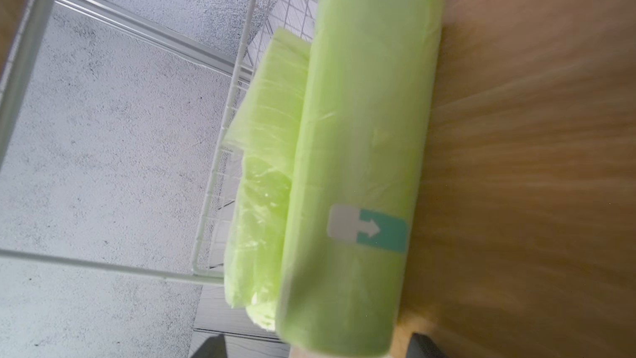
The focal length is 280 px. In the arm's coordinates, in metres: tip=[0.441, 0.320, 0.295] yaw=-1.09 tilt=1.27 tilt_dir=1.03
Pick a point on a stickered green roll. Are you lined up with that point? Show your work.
Stickered green roll: pixel (362, 158)
Where the gripper would land, going straight down: (321, 343)
Gap right in the picture ~ 0.032 m
Gap up in the picture ~ 0.049 m
Picture right, in the arm's axes = (cos(yaw), sin(yaw)) = (cos(-1.09), sin(-1.09)) = (0.462, -0.887)
Picture up, in the arm's axes = (-sin(yaw), cos(yaw)) = (0.887, 0.462)
Move = gap right * picture right + gap up * picture up = 0.032 * (0.462, -0.887) + 0.049 * (0.887, 0.462) = (0.058, -0.006) m
New position = tip + move = (0.441, 0.320) + (0.058, -0.006) = (0.499, 0.314) m
Distance to move = sqrt(0.058**2 + (-0.006)**2) = 0.058 m
Lined up (within 0.02 m)? 0.058 >= 0.02, so no
